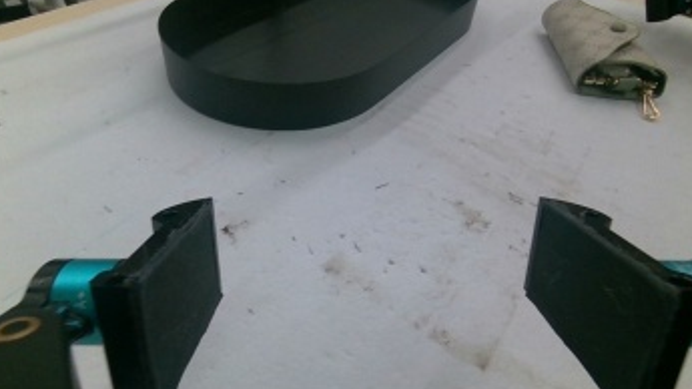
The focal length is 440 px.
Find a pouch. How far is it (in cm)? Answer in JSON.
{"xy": [614, 73], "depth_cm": 29.9}
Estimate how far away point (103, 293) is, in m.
0.068
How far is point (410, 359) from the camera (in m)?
0.160
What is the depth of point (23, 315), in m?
0.065
